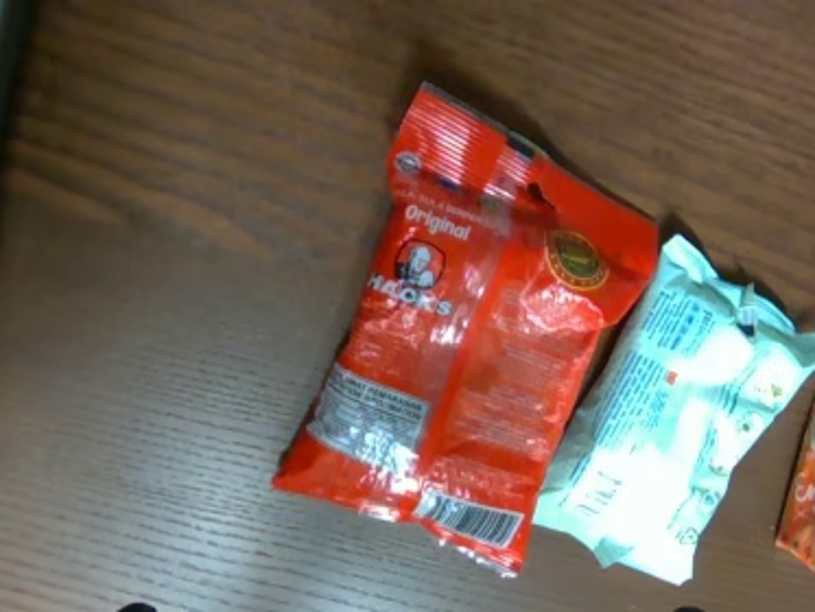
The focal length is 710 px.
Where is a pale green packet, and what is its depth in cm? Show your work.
Location: (713, 361)
Opposite edges: (592, 547), (753, 289)
Apparent size = √((753 − 592)² + (547 − 289)²) = 304 px
True size ≈ 12.7 cm
Distance from the camera = focal length × true size ÷ apparent size = 710 × 12.7 ÷ 304 = 29.7 cm
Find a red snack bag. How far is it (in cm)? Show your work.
Location: (514, 263)
Opposite edges: (408, 520), (542, 155)
Apparent size = √((542 − 408)² + (520 − 155)²) = 389 px
True size ≈ 15.0 cm
Distance from the camera = focal length × true size ÷ apparent size = 710 × 15.0 ÷ 389 = 27.4 cm
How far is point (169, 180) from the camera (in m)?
0.277
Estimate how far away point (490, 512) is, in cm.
28.4
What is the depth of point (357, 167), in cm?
28.1
